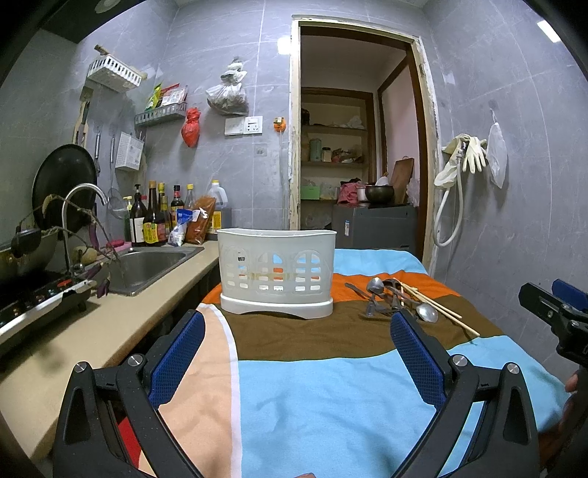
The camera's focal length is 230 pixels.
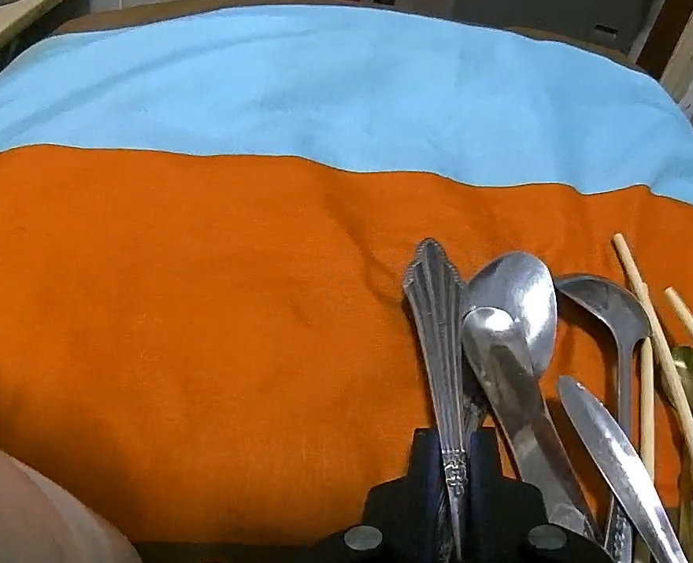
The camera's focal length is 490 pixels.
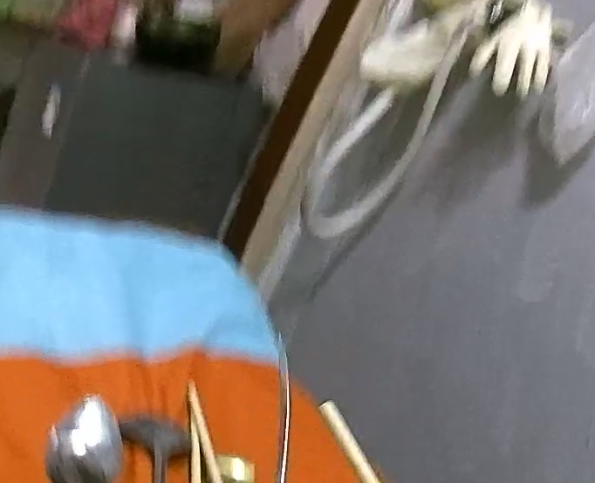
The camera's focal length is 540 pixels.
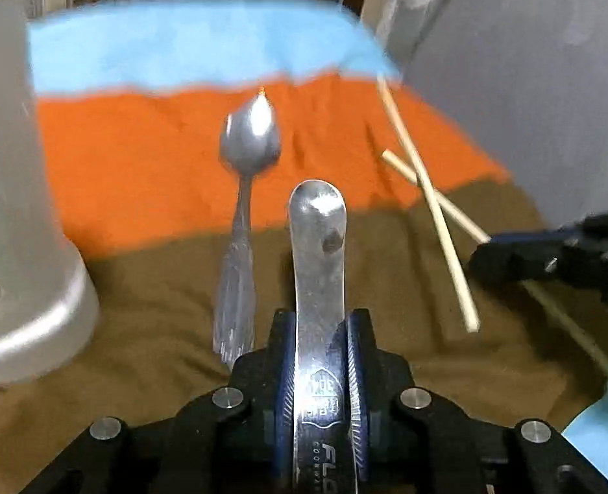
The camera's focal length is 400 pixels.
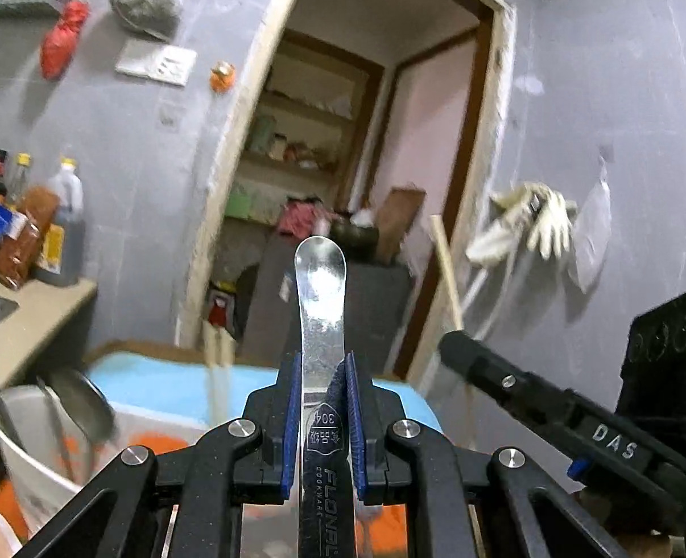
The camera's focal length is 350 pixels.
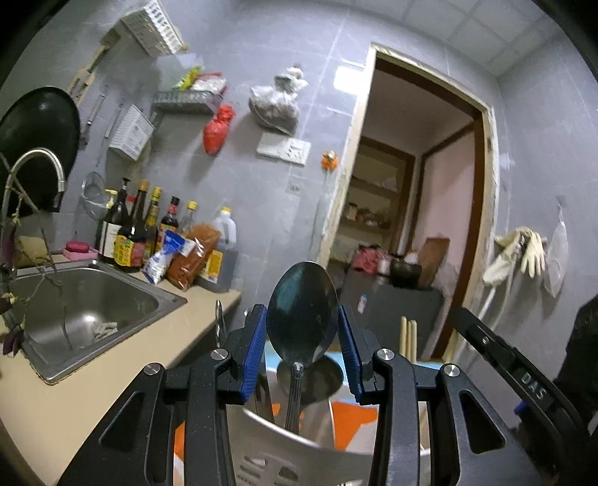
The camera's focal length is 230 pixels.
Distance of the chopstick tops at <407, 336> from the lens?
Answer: 6.0 inches, roughly.
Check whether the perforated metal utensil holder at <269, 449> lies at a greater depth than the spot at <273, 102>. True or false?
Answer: false
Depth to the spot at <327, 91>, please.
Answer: Maybe 28.4 inches.
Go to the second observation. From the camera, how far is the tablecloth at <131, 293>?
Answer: Its depth is about 6.0 inches.
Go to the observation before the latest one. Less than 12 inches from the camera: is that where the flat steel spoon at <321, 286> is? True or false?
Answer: true
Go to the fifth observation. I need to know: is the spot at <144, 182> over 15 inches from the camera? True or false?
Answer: true
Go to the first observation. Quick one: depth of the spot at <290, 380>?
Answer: It's 8.0 inches away.
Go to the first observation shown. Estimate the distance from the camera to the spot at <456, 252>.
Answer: Its depth is about 37.2 inches.
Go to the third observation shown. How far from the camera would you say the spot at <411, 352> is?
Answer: Depth: 34.7 inches.
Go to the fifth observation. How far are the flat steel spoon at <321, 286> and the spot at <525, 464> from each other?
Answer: Looks like 3.8 inches.
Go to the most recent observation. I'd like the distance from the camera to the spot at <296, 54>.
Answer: Looks like 27.8 inches.
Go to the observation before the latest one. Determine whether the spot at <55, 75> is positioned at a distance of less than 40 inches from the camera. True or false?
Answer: true
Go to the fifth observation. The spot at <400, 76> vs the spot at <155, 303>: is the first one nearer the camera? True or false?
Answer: false
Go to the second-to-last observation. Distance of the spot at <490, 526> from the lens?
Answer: 2.3 inches.
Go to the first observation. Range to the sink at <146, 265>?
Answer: Roughly 28.7 inches.
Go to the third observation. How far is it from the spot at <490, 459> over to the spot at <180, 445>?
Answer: About 24.9 inches apart.
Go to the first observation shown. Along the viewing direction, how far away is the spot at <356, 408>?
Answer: 6.3 inches from the camera.
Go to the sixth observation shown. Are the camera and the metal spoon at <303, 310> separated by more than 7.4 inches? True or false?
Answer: false
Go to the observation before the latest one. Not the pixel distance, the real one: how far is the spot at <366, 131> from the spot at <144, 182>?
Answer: Around 66.6 inches.
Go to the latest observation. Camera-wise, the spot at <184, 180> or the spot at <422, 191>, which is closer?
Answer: It looks like the spot at <184, 180> is nearer.
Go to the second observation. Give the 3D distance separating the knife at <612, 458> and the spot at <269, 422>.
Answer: About 3.7 inches apart.
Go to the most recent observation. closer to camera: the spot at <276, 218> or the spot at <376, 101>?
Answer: It looks like the spot at <276, 218> is nearer.
